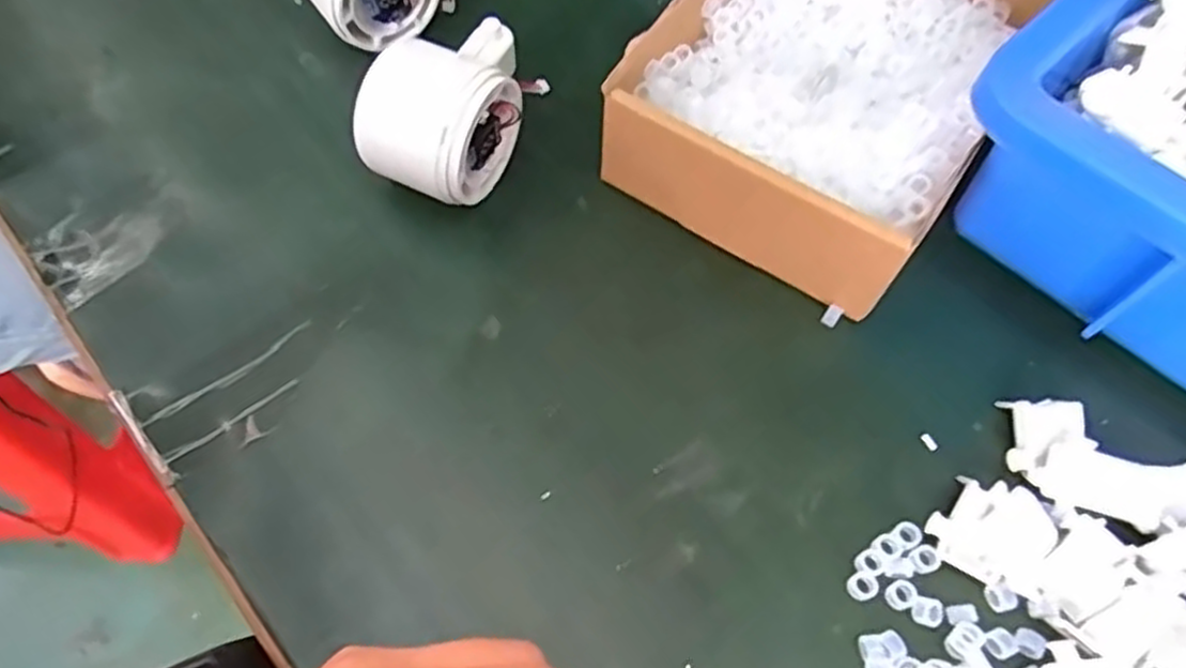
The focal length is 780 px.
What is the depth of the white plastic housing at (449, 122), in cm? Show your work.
Opposite edges: (495, 16), (405, 186)
True size ≈ 8.3 cm
Size in pixels = √((495 − 405)² + (186 − 16)²) = 192 px
Distance from the camera = focal length × true size ÷ size in pixels = 780 × 8.3 ÷ 192 = 33.7 cm
